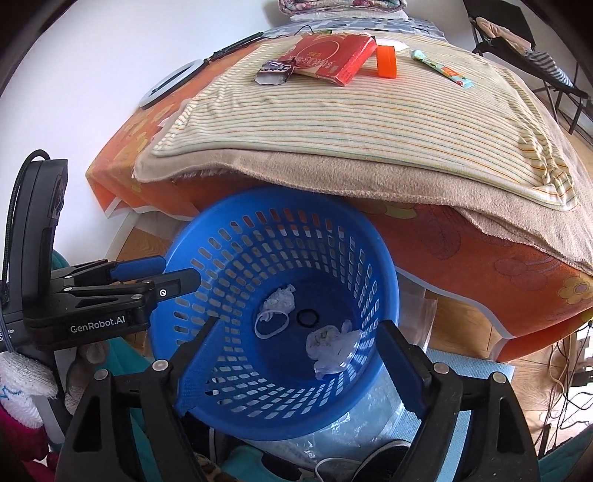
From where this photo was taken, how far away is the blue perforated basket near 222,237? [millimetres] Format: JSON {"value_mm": 275}
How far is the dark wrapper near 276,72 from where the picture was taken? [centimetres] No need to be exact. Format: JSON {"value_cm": 22}
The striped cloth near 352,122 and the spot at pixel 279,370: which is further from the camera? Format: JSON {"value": "spot at pixel 279,370"}
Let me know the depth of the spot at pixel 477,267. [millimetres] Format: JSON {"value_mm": 173}
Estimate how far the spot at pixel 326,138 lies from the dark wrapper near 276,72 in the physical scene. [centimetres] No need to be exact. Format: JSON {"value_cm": 16}
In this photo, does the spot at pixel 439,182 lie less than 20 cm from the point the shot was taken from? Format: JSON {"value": true}
